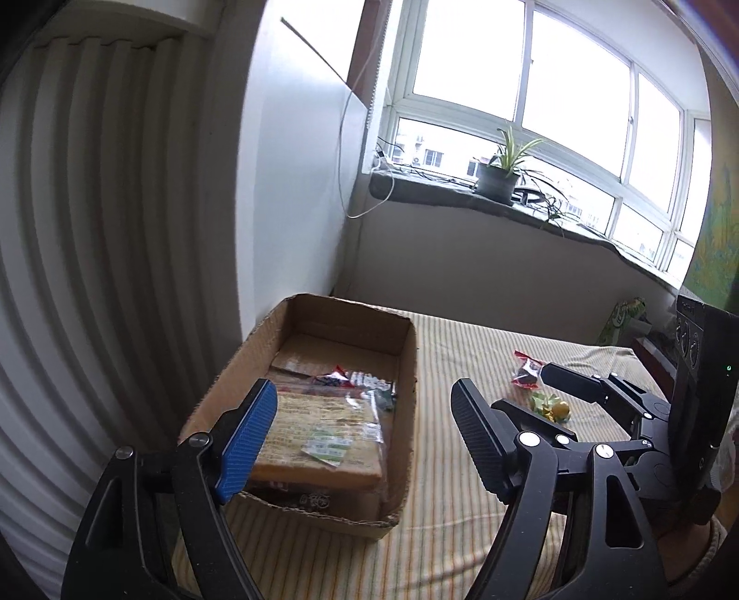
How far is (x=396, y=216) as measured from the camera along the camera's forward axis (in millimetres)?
798

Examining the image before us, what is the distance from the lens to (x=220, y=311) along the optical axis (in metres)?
0.244

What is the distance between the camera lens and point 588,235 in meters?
0.735

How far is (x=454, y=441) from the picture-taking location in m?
0.265

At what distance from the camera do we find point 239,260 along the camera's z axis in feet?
0.721

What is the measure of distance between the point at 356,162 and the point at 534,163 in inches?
47.86

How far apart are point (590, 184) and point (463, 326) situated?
1.652m

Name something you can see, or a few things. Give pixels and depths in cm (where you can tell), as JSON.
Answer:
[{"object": "white ribbed radiator", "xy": [92, 276]}, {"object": "large tan packet", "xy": [319, 429], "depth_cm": 19.9}, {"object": "open cardboard box", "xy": [406, 351]}, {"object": "small red-and-dark packet", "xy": [332, 377], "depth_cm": 27.9}, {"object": "potted plant", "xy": [501, 177], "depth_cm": 75.2}, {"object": "red-edged dark snack", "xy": [526, 369], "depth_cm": 34.6}]

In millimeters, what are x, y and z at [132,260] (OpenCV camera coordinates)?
(-238, -48, 216)

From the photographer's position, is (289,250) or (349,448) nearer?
(349,448)

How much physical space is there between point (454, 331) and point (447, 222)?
0.451 meters

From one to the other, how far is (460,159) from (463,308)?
0.938m

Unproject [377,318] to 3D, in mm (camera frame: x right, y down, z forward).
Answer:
(16, 14, 354)

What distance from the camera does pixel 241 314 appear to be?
24.6 centimetres

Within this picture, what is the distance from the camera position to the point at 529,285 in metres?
0.825

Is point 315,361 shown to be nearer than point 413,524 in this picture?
No

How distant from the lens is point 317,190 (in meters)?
0.430

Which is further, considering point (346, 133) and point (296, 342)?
point (346, 133)
